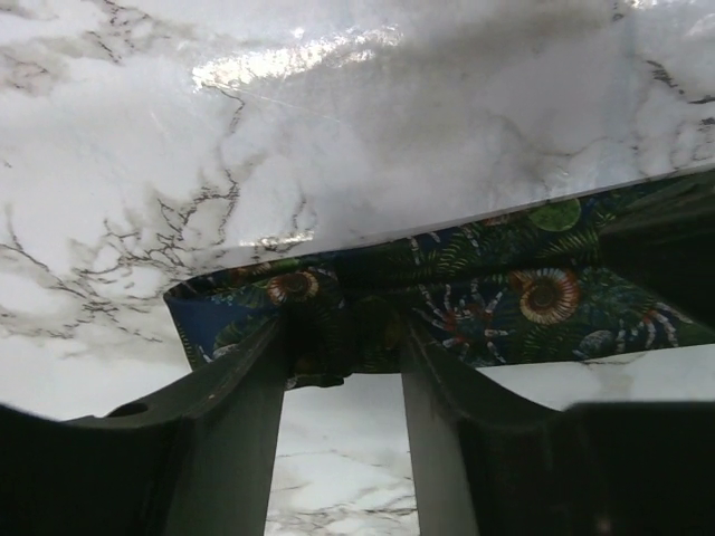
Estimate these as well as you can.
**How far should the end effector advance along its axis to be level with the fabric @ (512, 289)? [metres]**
0.005

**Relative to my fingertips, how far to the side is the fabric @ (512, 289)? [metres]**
0.055 to the right

